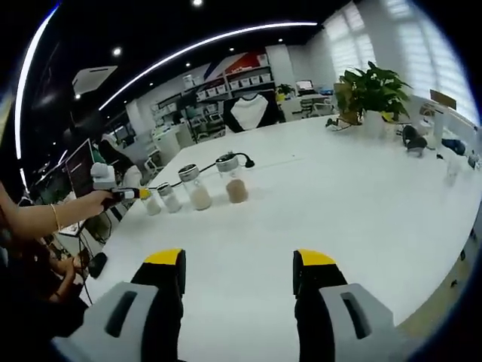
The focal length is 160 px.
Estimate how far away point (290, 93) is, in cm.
263.5
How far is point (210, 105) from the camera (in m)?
4.62
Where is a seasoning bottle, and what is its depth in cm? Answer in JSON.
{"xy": [228, 166], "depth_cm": 37.3}
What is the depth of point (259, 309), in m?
0.18
